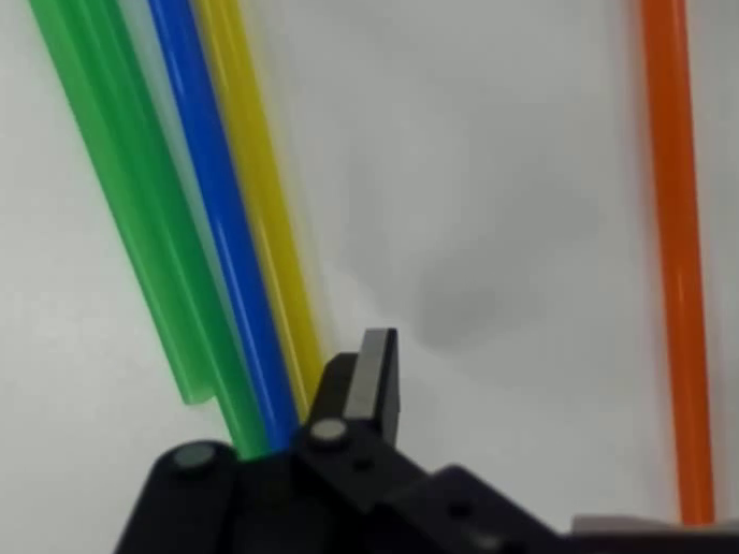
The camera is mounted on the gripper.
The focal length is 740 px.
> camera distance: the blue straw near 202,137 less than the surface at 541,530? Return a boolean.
false
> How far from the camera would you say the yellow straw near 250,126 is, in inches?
6.0 in.
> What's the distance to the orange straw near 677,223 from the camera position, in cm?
The camera is 14.5 cm from the orange straw near 677,223.
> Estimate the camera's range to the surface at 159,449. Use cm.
It's roughly 18.8 cm from the lens.
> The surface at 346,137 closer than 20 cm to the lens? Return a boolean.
true
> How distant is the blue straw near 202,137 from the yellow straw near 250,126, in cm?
Looks like 1.0 cm.
